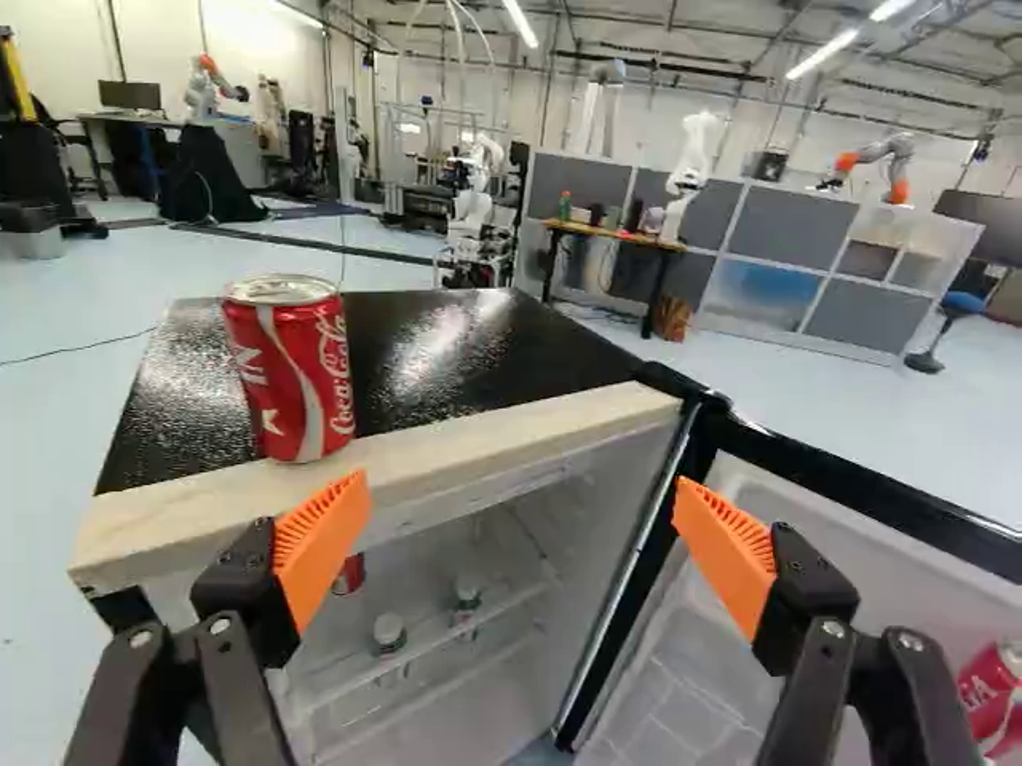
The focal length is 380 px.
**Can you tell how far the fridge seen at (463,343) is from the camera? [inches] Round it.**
It's about 17 in away.

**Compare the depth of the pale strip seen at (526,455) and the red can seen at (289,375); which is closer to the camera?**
It's the red can.

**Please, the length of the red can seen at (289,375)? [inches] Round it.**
I'd put the red can seen at (289,375) at 4 in.

